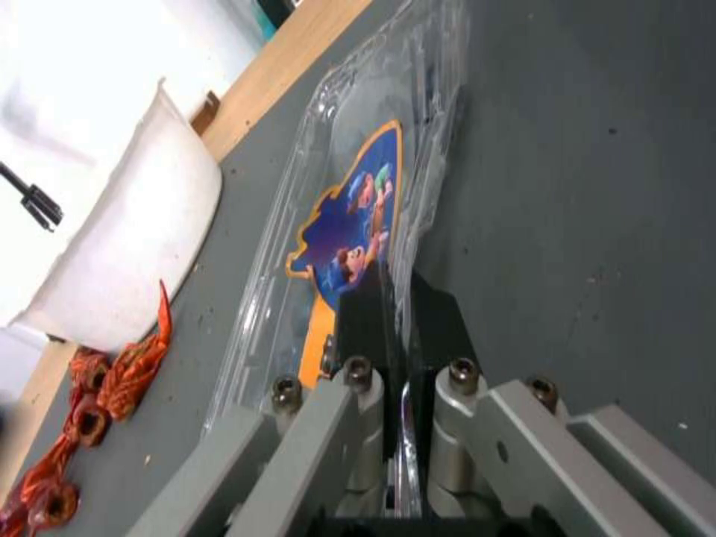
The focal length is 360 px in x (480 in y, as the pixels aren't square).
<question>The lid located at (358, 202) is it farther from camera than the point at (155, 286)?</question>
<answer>no</answer>
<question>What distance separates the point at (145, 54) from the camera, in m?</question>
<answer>~0.535 m</answer>
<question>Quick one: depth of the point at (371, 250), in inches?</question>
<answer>~6.0 in</answer>
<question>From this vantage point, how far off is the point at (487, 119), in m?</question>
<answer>~0.164 m</answer>
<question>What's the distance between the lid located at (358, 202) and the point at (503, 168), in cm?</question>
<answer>~6.5 cm</answer>
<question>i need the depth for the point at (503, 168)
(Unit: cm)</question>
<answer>~14.6 cm</answer>
